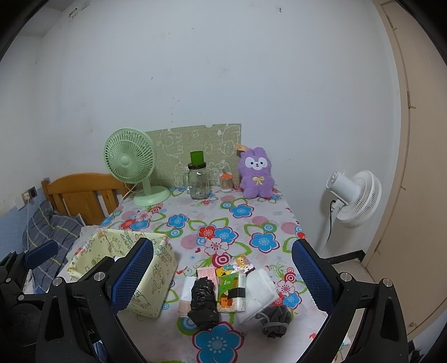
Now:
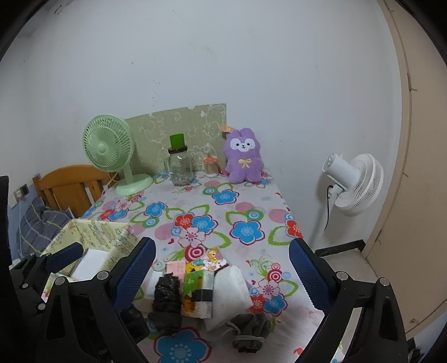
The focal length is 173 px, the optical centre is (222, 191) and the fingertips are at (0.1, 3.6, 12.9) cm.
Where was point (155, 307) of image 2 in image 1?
[193, 306]
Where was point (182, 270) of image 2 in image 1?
[212, 275]
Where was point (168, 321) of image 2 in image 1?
[208, 316]
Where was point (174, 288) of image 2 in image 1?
[210, 289]
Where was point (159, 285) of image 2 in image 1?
[196, 287]
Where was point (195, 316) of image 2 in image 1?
[232, 311]
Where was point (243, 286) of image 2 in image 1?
[271, 283]
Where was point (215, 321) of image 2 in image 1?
[247, 313]
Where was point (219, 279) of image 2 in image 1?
[250, 279]
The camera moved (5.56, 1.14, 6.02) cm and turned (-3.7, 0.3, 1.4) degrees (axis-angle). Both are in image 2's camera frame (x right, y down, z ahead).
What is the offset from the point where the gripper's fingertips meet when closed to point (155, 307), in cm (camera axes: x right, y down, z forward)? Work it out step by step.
Match in image 1: (193, 306)
Lens distortion: too large to triangulate
Depth: about 20.4 cm
Right of the camera: about -10.1 cm
Down from the camera: about 17.6 cm
Offset = (right, down, depth) - fingertips = (-10.1, 17.6, 20.4) - (0.1, 3.6, 12.9) = (-10.2, 14.0, 7.5) cm
Would the fingertips close on that exact spot? no
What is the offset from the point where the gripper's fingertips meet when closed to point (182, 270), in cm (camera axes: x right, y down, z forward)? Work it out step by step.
Match in image 1: (212, 275)
Lens distortion: too large to triangulate
Depth: about 29.2 cm
Right of the camera: about -7.4 cm
Down from the camera: about 14.8 cm
Offset = (right, down, depth) - fingertips = (-7.4, 14.8, 29.2) - (0.1, 3.6, 12.9) = (-7.5, 11.2, 16.3) cm
Would the fingertips close on that exact spot? no
